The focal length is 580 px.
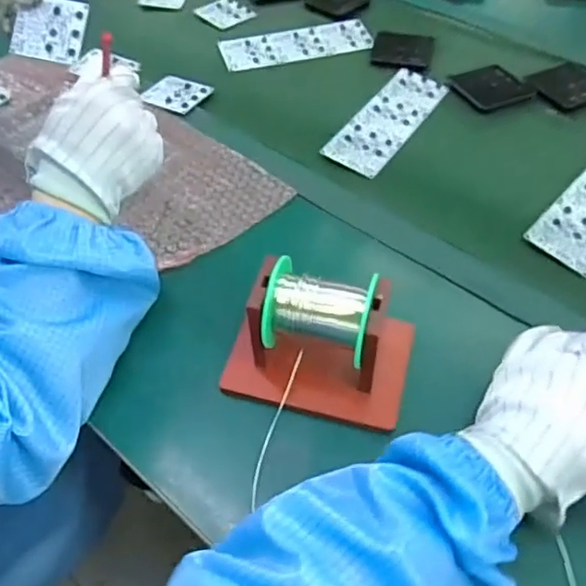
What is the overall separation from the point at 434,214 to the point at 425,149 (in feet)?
0.350

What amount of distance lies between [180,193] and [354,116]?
0.236 m

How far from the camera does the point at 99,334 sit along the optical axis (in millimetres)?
440

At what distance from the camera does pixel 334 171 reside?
0.636m

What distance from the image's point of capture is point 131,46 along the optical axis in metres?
0.817

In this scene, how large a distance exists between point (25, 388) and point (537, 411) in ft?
1.122

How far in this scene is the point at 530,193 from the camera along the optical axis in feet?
1.980

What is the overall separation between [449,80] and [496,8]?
0.303 metres

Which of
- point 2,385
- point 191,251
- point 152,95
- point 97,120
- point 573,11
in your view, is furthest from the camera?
point 573,11

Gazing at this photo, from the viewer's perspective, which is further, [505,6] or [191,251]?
[505,6]

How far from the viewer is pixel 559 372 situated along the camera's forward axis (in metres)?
0.370

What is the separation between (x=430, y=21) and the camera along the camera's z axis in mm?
846

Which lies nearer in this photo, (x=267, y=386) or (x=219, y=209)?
(x=267, y=386)

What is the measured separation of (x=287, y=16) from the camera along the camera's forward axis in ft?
2.883

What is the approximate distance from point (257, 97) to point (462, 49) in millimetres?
297

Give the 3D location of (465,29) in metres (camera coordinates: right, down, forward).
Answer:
(0.244, -0.373, 0.820)

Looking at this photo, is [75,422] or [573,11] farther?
[573,11]

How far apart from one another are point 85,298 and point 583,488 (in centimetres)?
36.4

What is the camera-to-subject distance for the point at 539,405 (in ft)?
1.204

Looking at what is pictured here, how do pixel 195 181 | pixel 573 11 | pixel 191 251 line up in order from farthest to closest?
1. pixel 573 11
2. pixel 195 181
3. pixel 191 251

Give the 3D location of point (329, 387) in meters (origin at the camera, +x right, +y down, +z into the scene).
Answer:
(0.028, 0.073, 0.445)

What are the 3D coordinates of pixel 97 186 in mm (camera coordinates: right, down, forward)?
(-155, -84, 458)

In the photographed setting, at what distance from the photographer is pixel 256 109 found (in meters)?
0.703
